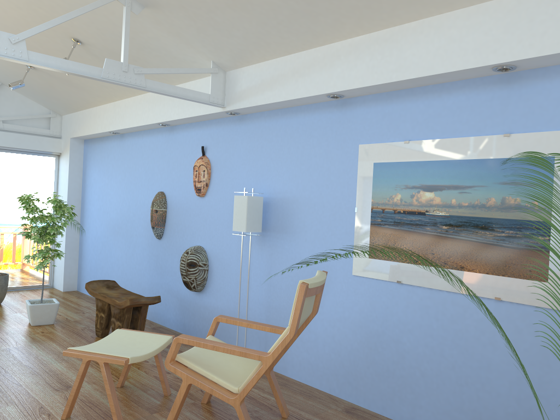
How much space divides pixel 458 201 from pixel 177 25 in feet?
8.34

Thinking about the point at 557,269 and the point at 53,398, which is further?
the point at 53,398

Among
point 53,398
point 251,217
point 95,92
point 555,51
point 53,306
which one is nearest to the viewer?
point 555,51

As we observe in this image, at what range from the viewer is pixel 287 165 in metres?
4.01

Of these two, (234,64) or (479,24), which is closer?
(479,24)

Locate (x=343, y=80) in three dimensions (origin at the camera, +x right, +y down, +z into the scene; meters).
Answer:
(0.44, -0.90, 3.36)

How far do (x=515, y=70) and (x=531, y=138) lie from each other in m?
0.40

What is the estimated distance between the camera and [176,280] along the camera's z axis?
5164mm

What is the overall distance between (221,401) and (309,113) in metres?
2.25

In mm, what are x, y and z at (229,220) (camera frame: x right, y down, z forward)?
(-469, 100, 4541)

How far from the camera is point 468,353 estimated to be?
2866 millimetres

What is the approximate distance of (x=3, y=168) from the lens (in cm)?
672

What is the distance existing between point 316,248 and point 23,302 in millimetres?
4334

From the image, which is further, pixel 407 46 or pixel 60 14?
pixel 60 14

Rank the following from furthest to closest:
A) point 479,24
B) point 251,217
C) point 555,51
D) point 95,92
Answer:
point 95,92 > point 251,217 > point 479,24 > point 555,51

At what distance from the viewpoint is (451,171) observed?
9.75 ft

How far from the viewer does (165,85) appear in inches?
154

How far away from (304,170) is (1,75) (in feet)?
15.6

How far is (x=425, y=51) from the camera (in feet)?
9.56

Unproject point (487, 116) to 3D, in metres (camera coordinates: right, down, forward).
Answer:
(1.21, -0.55, 2.83)

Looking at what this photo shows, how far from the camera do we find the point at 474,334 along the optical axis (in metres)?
2.84

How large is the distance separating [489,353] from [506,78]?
1.57m

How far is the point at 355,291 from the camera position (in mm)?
3472
